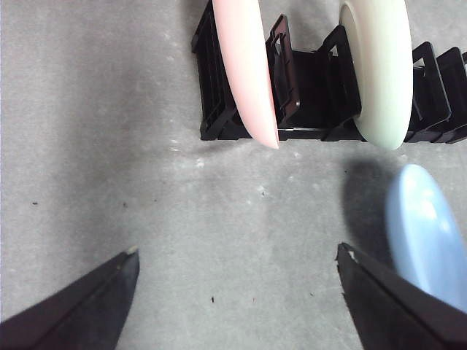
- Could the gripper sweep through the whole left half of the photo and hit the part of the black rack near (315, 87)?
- No.
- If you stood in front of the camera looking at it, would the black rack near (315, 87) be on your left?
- Yes.
